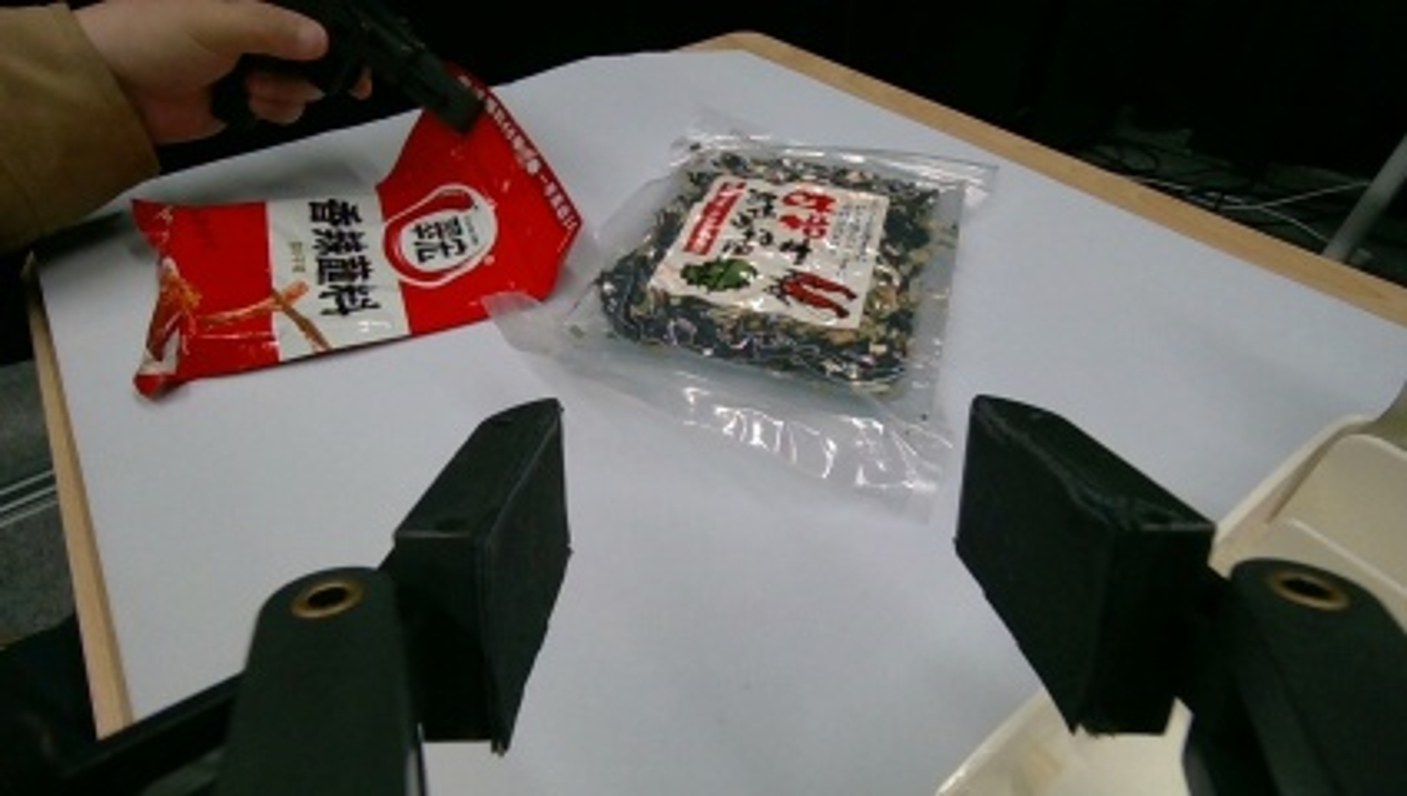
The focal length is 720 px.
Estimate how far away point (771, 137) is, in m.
0.476
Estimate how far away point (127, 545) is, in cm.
26.4
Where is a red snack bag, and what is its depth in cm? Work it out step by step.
Pixel: (296, 276)
Edge pixels: (149, 321), (548, 167)
Size in pixels = √((548 - 149)² + (321 - 167)²) = 428 px
Actual size ≈ 20.3 cm
Depth = focal length × actual size / size in pixels = 720 × 20.3 / 428 = 34.1 cm
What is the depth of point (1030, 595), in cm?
8.2
